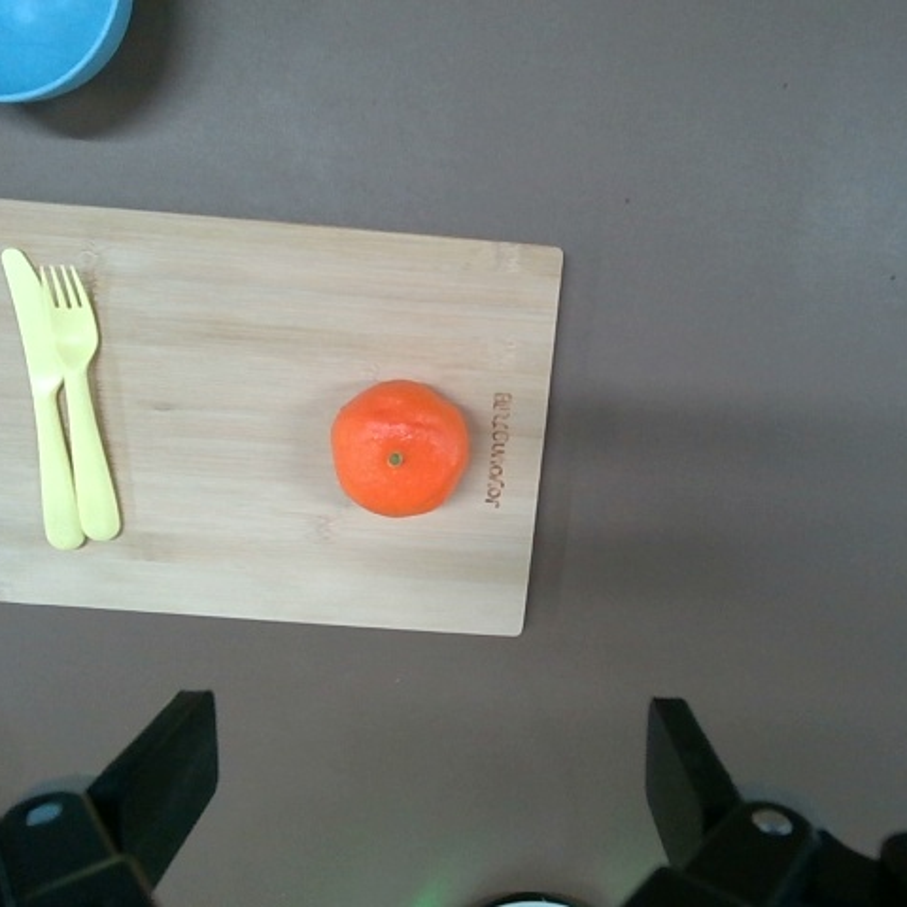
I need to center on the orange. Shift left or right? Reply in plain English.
The orange? left.
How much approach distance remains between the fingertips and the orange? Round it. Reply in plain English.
Around 22 centimetres forward.
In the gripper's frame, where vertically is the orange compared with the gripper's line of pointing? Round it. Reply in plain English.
Around 5 centimetres up, I think.
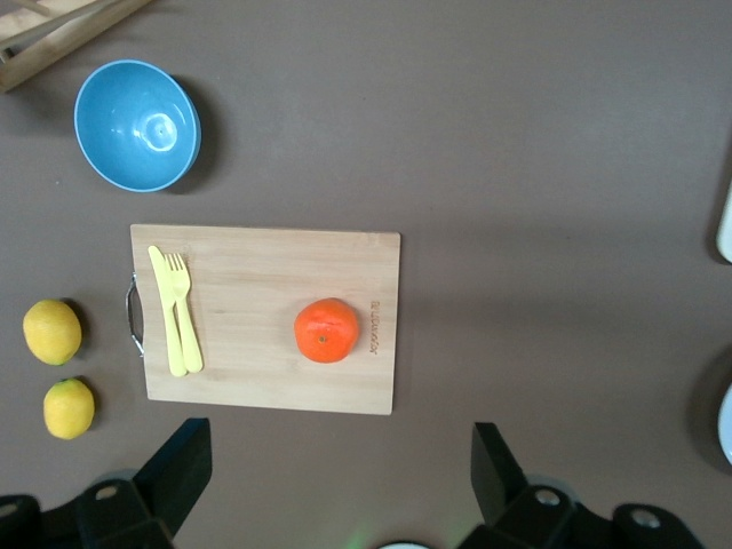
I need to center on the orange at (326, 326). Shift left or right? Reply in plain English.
The orange at (326, 326)? left.
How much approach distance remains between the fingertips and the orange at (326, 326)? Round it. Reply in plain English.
Around 34 centimetres forward.
